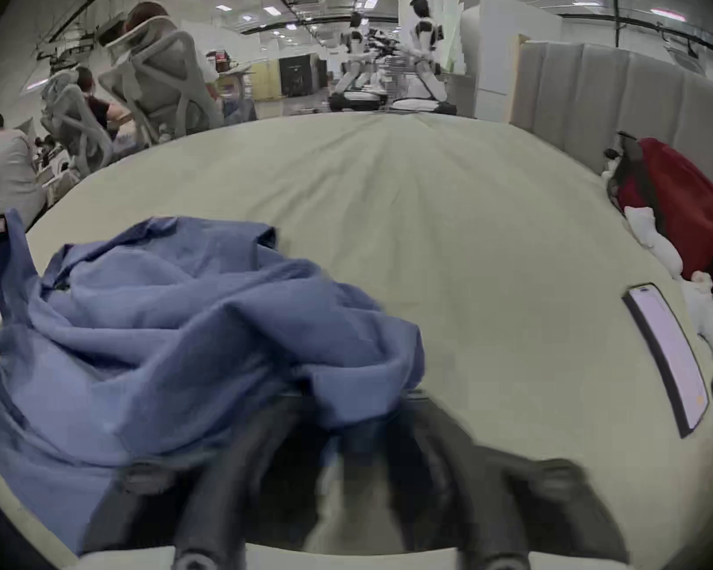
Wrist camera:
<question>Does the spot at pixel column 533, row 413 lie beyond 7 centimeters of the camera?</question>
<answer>yes</answer>
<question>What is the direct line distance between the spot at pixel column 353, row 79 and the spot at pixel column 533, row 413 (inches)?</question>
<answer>roughly 147.2 inches</answer>
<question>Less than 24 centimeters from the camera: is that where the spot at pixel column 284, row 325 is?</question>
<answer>yes</answer>
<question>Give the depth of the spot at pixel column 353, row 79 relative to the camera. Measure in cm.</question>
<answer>About 258.4 centimeters.</answer>
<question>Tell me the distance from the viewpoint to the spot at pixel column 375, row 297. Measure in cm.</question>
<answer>About 16.2 centimeters.</answer>
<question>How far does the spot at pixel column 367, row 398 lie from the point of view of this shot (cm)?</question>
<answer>8.8 centimeters from the camera.</answer>
